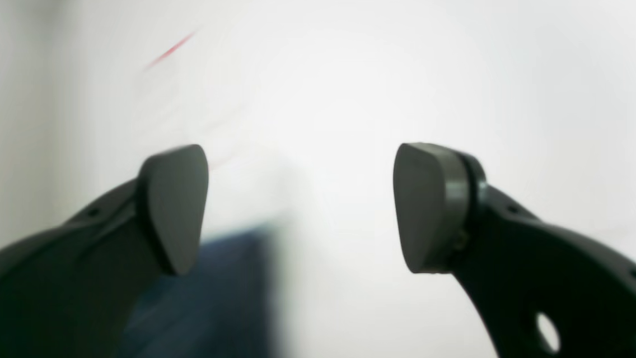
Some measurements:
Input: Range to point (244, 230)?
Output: 26 cm.
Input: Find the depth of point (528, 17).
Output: 20 cm.
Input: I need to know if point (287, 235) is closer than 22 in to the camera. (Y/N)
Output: Y.
